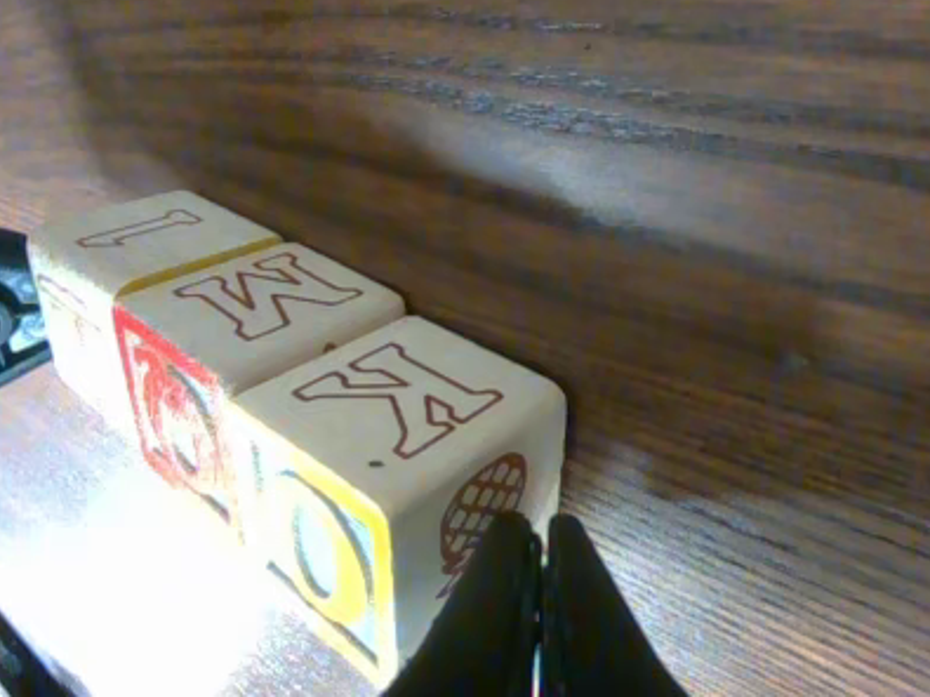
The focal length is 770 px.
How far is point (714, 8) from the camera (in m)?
0.073
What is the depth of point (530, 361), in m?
0.104
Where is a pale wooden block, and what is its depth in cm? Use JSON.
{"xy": [401, 439], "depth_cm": 8.8}
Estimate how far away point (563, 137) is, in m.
0.089
